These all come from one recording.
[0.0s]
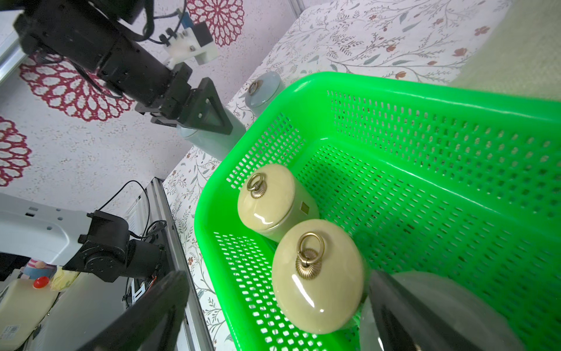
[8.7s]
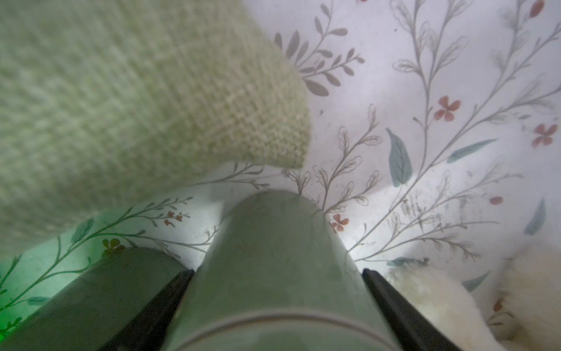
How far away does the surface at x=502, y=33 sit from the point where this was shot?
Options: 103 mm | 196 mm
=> 103 mm
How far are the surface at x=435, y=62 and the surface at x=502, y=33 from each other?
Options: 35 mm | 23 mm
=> 35 mm
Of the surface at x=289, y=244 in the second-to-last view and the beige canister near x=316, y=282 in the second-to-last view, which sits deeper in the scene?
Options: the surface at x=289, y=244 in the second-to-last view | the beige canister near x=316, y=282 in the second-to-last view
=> the surface at x=289, y=244 in the second-to-last view
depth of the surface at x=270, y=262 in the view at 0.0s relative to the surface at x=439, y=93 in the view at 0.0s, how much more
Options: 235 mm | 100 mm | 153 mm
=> 100 mm
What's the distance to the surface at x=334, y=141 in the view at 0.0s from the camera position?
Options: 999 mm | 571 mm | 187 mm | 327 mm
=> 327 mm
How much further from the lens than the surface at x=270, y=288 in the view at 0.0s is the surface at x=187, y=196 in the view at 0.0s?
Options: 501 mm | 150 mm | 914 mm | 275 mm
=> 275 mm
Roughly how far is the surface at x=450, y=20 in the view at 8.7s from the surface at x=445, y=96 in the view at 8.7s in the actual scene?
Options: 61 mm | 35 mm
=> 35 mm
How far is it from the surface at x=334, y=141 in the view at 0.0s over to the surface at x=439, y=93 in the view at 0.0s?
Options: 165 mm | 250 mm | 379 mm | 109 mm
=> 165 mm
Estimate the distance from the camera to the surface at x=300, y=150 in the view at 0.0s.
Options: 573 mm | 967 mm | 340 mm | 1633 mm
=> 340 mm
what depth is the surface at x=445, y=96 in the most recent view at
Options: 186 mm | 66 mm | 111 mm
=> 111 mm
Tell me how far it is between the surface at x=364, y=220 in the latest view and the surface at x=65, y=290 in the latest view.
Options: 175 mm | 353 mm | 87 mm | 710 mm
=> 175 mm
